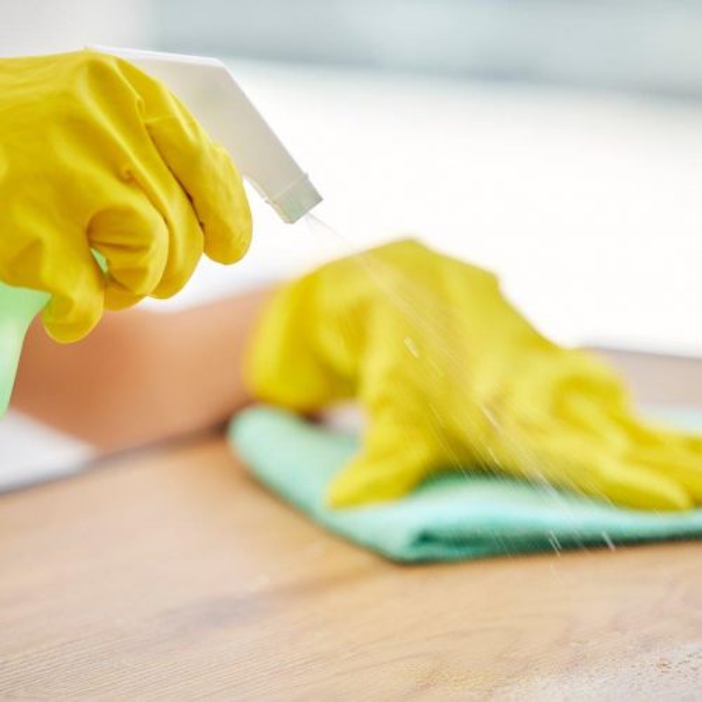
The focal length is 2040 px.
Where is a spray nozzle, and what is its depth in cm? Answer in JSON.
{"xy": [232, 125], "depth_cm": 66.7}
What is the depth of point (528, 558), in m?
0.783
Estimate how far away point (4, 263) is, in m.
0.591
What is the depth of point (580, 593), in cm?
74.1
